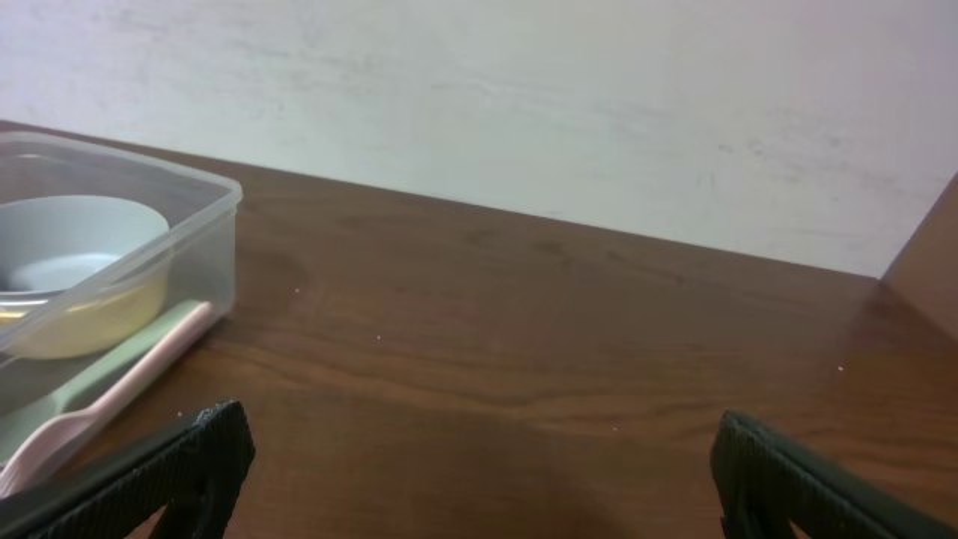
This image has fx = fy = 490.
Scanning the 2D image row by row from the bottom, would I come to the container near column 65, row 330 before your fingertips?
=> No.
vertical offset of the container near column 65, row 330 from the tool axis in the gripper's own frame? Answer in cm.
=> Down by 5.1 cm.
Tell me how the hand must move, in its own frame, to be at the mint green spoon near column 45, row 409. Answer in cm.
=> Left by 21.9 cm, then down by 9.6 cm, then forward by 11.9 cm.
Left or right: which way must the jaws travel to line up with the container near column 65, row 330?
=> Left.
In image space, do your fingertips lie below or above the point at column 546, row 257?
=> Below.
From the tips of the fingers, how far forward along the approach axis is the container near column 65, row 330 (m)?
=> 0.122 m.
